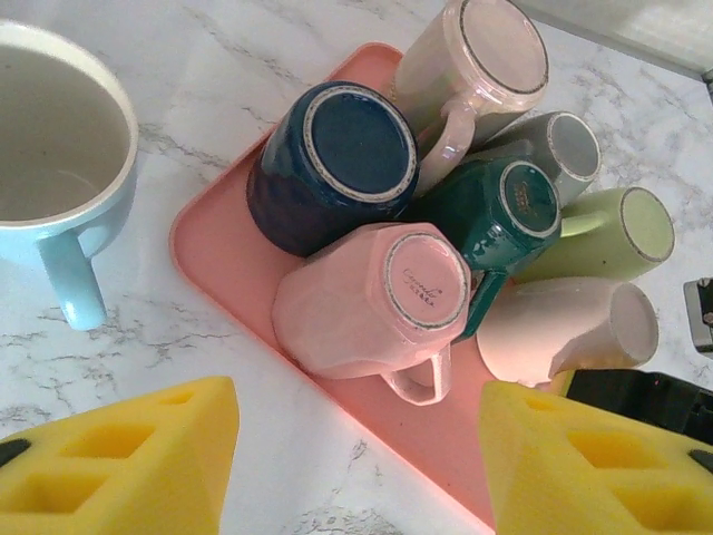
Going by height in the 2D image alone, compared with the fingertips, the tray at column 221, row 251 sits higher.
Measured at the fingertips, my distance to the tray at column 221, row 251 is 206 millimetres.
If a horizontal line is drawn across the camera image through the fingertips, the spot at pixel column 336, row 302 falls above it.
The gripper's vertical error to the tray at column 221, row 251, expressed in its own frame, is 56 millimetres down.
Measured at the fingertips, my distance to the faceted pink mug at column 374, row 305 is 99 millimetres.
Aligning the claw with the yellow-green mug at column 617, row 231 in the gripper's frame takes 178 millimetres to the right and 55 millimetres down.
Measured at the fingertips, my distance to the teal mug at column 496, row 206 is 175 millimetres.
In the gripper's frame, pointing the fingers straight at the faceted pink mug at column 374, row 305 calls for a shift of 6 millimetres to the right and 38 millimetres down.
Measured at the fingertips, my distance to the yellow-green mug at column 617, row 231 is 280 millimetres.
